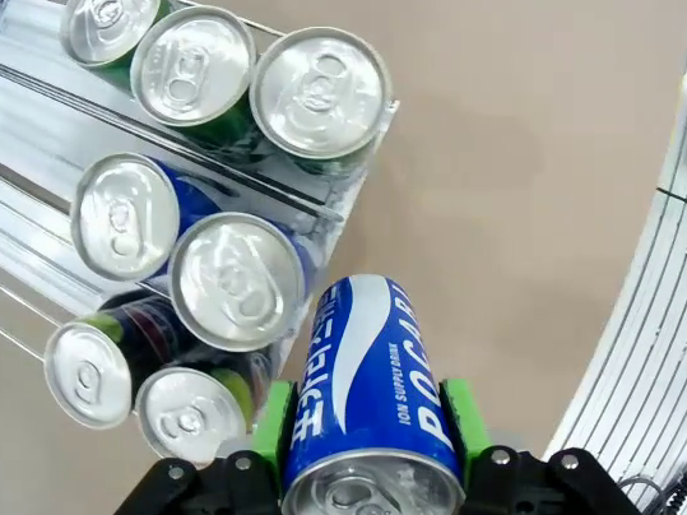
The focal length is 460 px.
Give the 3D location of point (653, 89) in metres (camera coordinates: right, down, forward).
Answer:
(0.258, -0.142, 0.304)

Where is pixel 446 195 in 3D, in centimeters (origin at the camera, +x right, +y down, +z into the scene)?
(7.1, -4.3, 30.9)

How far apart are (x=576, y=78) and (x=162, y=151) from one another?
31.3 cm

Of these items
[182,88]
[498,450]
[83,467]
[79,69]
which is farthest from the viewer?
[83,467]

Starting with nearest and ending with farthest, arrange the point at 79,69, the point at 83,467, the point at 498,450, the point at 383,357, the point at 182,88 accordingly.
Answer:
the point at 498,450, the point at 383,357, the point at 182,88, the point at 79,69, the point at 83,467

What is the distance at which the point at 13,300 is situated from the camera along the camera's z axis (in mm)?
309

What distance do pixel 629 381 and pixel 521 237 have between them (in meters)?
0.303

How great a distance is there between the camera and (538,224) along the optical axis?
311 millimetres

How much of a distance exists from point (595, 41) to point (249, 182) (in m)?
0.293

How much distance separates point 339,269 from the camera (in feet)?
1.020

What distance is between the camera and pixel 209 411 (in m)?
0.189

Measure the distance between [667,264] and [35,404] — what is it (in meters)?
0.672

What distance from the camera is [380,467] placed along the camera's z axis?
100 millimetres

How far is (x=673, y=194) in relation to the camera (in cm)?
43.5

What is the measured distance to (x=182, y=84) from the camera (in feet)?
0.534

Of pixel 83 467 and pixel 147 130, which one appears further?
pixel 83 467

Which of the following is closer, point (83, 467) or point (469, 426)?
point (469, 426)

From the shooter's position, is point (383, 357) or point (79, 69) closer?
point (383, 357)

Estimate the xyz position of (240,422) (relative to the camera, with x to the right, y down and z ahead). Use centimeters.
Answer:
(-4.6, 7.3, 19.0)

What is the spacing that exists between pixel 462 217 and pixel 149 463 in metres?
0.308

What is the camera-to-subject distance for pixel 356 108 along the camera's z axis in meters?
0.165

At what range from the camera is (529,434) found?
0.322 meters

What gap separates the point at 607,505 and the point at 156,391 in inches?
7.07
